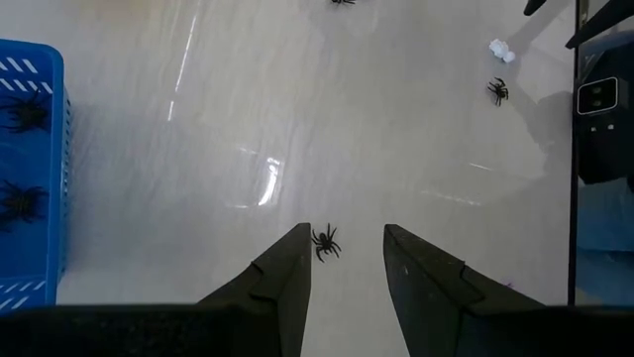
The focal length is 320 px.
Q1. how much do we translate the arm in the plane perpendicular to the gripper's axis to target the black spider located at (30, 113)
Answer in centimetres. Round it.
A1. 21 centimeters to the left, 2 centimeters up.

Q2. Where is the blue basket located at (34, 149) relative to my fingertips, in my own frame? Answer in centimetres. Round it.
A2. 21 centimeters to the left, 0 centimeters up, 12 centimeters forward.

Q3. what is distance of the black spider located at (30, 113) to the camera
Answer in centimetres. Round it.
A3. 22 centimeters.

